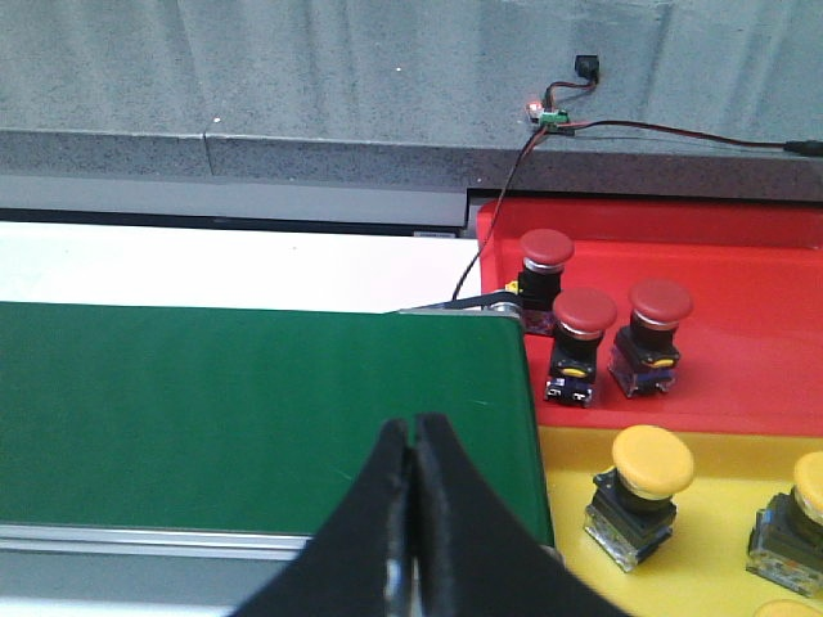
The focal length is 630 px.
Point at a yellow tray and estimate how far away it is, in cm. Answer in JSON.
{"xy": [696, 577], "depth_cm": 33.6}
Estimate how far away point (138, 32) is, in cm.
70.9
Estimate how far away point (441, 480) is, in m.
0.088
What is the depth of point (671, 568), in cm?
34.0
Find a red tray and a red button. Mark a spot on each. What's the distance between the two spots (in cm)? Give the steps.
Red tray: pixel (747, 260), depth ~ 54.9 cm
Red button: pixel (584, 309), depth ~ 38.4 cm
Difference across the image ~ 18.9 cm
Depth difference = 54.9 - 38.4 = 16.5 cm
Distance = sqrt(difference across the image**2 + depth difference**2) = sqrt(18.9**2 + 16.5**2) = 25.1 cm
